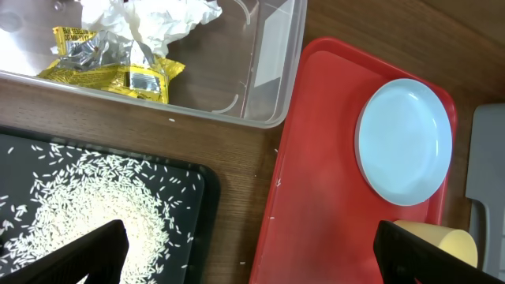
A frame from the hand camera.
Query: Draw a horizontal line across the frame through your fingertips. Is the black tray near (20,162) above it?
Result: yes
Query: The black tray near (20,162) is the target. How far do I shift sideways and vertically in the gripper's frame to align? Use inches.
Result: 8.5 inches to the left / 1.9 inches down
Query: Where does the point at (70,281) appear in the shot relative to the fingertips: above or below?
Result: below
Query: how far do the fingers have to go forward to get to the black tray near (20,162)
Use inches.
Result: 5.2 inches
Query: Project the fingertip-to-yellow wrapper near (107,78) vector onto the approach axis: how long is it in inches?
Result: 6.5 inches
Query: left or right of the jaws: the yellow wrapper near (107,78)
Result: left
